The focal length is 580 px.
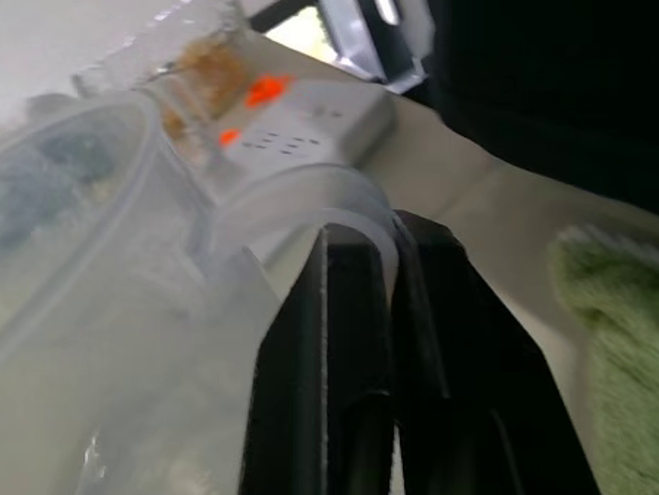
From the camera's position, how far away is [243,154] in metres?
0.391

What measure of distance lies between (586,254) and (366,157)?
0.599 feet

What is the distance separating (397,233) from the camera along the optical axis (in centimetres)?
8.5

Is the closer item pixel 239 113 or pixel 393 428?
pixel 393 428

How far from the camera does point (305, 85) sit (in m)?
0.420

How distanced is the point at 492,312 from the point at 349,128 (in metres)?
0.300

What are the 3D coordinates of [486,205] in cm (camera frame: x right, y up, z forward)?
(7.7, 2.1, 28.9)

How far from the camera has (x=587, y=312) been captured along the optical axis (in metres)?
0.203

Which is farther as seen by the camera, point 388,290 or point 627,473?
point 627,473

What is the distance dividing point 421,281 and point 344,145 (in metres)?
0.288

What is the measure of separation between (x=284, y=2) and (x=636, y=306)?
723mm

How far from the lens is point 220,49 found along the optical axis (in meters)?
0.495

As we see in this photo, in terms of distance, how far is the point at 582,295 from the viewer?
20.4cm

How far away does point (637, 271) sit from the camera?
0.197 metres

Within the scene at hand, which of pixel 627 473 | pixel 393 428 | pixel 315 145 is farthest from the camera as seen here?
pixel 315 145

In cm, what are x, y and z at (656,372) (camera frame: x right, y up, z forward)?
(9.3, -3.5, 17.1)

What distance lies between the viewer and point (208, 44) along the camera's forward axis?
495mm

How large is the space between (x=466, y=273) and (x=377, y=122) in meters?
0.304

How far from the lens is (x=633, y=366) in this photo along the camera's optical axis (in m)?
0.177

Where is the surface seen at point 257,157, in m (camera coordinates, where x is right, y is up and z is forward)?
(-0.048, 0.060, 0.381)

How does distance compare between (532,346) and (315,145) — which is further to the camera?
(315,145)

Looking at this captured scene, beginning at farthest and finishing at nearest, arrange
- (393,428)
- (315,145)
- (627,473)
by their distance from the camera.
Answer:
(315,145), (627,473), (393,428)
